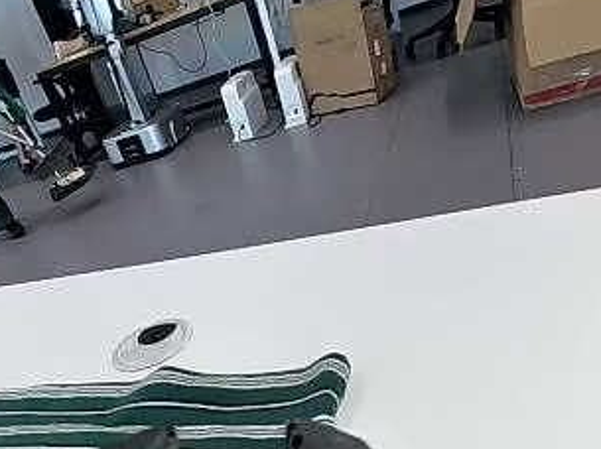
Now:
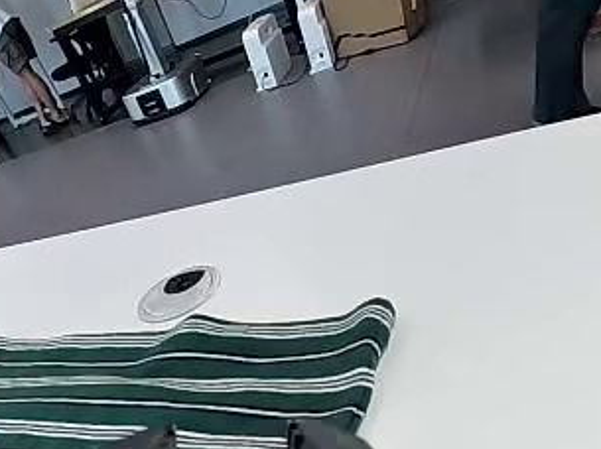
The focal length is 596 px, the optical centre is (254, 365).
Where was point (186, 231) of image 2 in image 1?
[160, 285]
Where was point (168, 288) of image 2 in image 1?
[142, 339]
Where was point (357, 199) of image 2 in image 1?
[323, 263]
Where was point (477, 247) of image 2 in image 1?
[431, 315]
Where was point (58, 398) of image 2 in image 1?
[30, 446]
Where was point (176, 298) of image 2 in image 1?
[149, 349]
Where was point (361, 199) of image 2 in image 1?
[327, 263]
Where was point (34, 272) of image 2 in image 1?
[9, 317]
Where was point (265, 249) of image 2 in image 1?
[235, 306]
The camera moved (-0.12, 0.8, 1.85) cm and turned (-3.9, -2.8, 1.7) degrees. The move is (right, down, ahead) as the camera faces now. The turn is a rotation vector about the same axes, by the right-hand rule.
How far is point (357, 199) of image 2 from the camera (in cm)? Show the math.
Match in image 1: (323, 263)
Lens distortion: small
Without the rotation = (323, 263) rotated by (3.9, 2.8, -1.7) degrees = (350, 217)
Disparity in y = 217 - 199 = 18 px
Pixels from centre = 217 - 365 = -148 px
Depth = (focal length × move down - pixels from centre × move ahead) / disparity = (596 × 0.8 - (-148) × 1.85) / 18 = (476.8 - (-273.8)) / 18 = 750.6 / 18 = 41.7 cm
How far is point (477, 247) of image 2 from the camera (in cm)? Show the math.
Match in image 1: (431, 315)
Lens distortion: small
Without the rotation = (431, 315) rotated by (3.9, 2.8, -1.7) degrees = (463, 267)
Disparity in y = 267 - 247 = 20 px
Pixels from centre = 267 - 365 = -98 px
Depth = (focal length × move down - pixels from centre × move ahead) / disparity = (596 × 0.8 - (-98) × 1.85) / 20 = (476.8 - (-181.3)) / 20 = 658.1 / 20 = 32.9 cm
